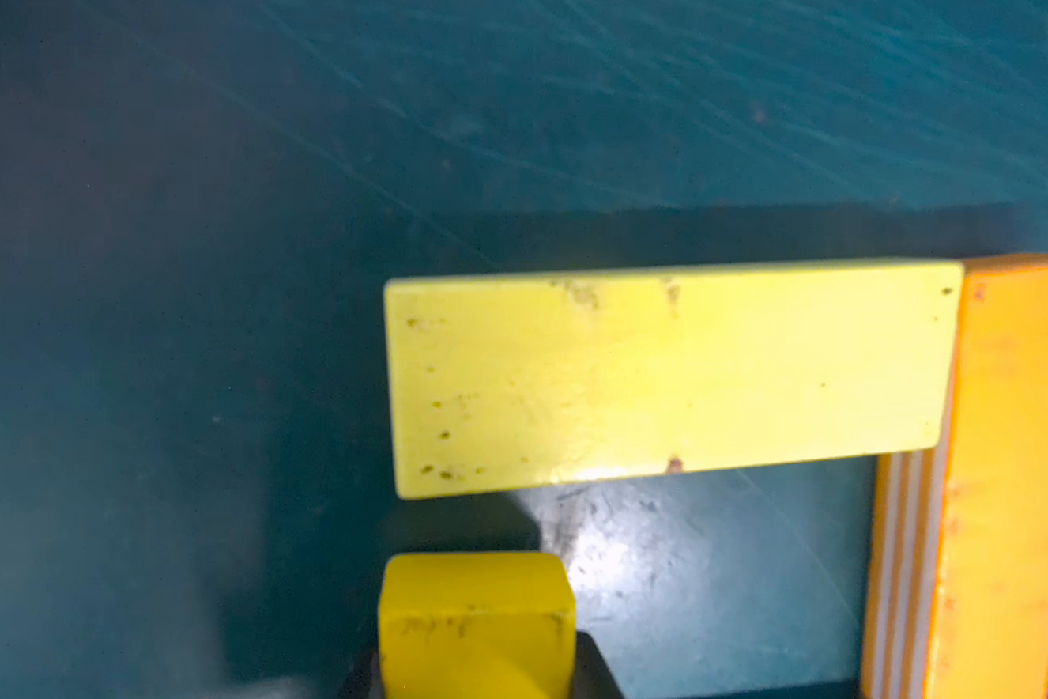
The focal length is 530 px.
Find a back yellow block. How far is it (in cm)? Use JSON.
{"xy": [596, 375], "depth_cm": 7.8}
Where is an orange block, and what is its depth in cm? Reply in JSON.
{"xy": [975, 513], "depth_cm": 9.0}
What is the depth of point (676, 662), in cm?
10.4
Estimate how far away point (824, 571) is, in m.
0.105
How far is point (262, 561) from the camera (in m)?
0.090
